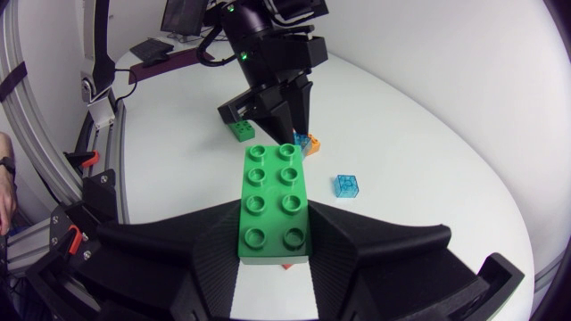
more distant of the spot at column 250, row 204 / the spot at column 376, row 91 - the spot at column 376, row 91
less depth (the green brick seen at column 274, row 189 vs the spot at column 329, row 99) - the green brick seen at column 274, row 189
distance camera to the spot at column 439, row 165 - 37.4 centimetres
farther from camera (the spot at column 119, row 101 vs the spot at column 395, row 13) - the spot at column 395, row 13
